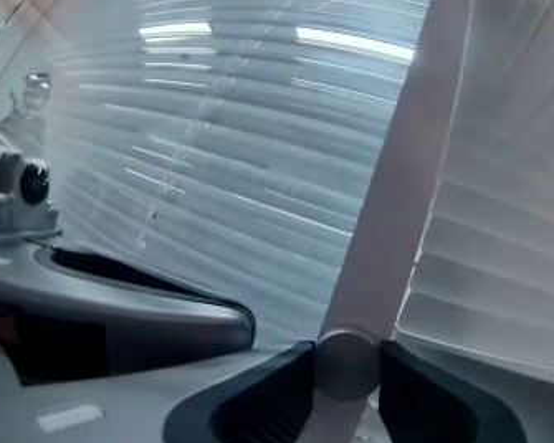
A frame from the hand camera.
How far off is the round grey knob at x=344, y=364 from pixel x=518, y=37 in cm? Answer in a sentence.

The distance from pixel x=518, y=37 to the round grey knob at x=344, y=364 is 29.3 centimeters.

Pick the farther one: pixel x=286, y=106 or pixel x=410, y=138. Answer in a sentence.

Between pixel x=410, y=138 and pixel x=286, y=106, the one that lies farther from the camera is pixel x=286, y=106.

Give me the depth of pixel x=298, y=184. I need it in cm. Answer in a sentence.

The distance from the camera to pixel x=298, y=184 is 16.0 centimeters.

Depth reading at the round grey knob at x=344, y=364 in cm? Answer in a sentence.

From where the picture was taken, the round grey knob at x=344, y=364 is about 9.4 centimeters away.

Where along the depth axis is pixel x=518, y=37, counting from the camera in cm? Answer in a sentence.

The estimated depth of pixel x=518, y=37 from the camera is 12.3 centimeters.

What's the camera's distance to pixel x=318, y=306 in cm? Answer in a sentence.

From the viewpoint of this photo, pixel x=318, y=306 is 14.4 centimeters away.

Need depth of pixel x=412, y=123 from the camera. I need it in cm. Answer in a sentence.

Measured from the camera, pixel x=412, y=123 is 10.4 centimeters away.

